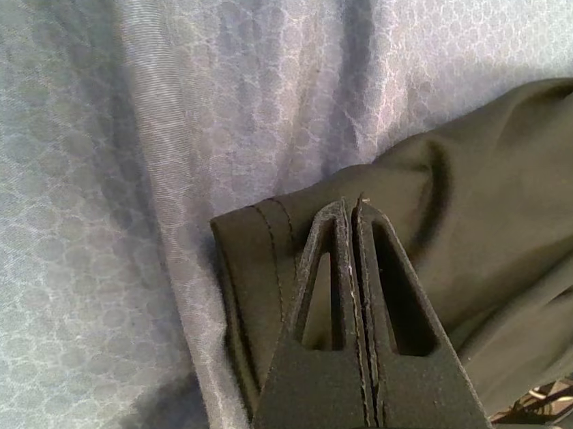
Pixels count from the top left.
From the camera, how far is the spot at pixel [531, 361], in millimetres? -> 262 millimetres
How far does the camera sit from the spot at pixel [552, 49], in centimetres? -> 22.4 centimetres
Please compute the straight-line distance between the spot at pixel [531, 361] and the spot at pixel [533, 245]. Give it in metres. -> 0.083 metres
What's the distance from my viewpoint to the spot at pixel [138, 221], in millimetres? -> 134 millimetres
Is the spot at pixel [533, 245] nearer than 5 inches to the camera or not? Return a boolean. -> False
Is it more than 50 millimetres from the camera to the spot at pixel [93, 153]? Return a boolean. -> True
